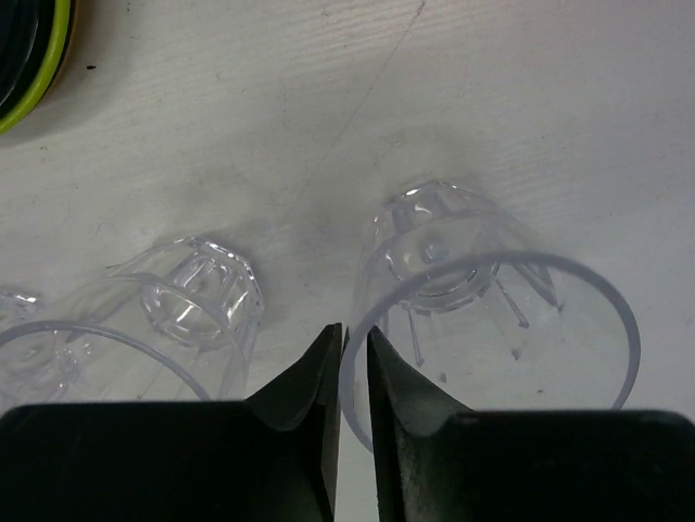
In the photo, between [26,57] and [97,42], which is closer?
[26,57]

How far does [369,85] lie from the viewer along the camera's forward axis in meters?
0.168

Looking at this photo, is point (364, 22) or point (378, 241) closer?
point (364, 22)

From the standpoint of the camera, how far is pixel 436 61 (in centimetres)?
16.3

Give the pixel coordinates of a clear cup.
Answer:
(489, 306)

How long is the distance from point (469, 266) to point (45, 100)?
195 mm

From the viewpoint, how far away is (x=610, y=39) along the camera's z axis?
0.515ft

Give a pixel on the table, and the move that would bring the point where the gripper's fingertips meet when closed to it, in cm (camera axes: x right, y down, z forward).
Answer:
(543, 98), offset (7.5, -8.5, 1.8)

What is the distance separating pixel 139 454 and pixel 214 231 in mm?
178

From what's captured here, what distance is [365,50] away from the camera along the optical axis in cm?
16.3

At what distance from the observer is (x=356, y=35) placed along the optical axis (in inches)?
6.32

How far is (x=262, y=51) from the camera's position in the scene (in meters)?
0.165

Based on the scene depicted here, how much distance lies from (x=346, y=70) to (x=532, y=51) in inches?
2.79

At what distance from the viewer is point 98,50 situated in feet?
0.549

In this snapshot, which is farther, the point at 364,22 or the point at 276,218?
the point at 276,218

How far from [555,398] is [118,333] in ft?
0.773

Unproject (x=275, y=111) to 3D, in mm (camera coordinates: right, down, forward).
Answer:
(-33, -64, 174)

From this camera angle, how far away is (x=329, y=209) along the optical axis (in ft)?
0.630

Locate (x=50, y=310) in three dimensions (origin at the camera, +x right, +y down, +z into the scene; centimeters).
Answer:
(-16.0, 2.2, 22.1)
